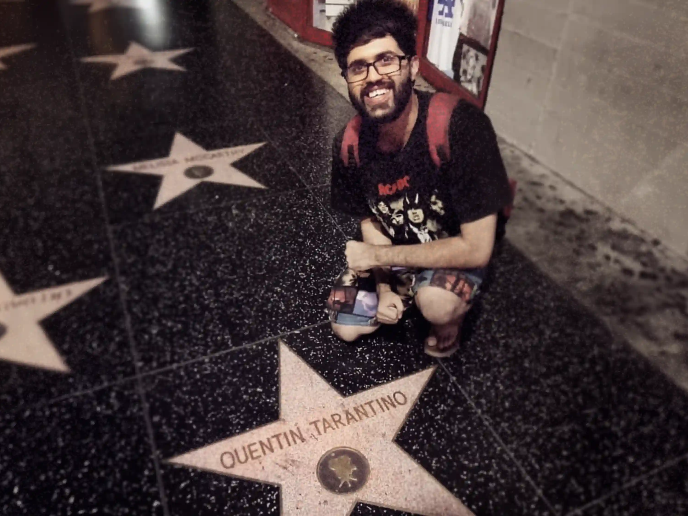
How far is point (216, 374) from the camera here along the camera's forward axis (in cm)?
206

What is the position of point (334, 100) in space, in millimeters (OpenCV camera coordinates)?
(-73, -1239, 4233)

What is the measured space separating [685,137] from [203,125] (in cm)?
291

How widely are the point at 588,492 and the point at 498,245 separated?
1.35 meters

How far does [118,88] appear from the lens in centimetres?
430

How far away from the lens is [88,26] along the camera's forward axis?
5.64m

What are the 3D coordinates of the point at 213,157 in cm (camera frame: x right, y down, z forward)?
(-82, -64, 341)

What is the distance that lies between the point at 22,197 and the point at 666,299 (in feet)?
11.0

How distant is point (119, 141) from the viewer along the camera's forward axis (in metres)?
3.57

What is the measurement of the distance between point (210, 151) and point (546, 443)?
2.62 metres

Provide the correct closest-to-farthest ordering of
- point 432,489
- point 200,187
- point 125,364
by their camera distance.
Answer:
point 432,489 → point 125,364 → point 200,187

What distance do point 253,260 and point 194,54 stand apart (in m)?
3.17

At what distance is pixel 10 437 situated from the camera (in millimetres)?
1825

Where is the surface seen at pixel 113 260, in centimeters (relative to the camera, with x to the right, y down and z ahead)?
(-111, 1, 262)

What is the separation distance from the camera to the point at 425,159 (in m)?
1.76

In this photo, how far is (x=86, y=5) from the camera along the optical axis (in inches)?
248

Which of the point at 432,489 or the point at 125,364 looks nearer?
the point at 432,489

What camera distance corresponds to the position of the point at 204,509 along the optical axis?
1.63m

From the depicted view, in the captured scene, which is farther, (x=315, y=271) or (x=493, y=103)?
(x=493, y=103)

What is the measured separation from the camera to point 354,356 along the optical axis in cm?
212

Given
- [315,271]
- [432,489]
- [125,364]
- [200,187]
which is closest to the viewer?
[432,489]

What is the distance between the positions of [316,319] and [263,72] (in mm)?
3069

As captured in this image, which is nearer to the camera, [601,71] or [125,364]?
[125,364]
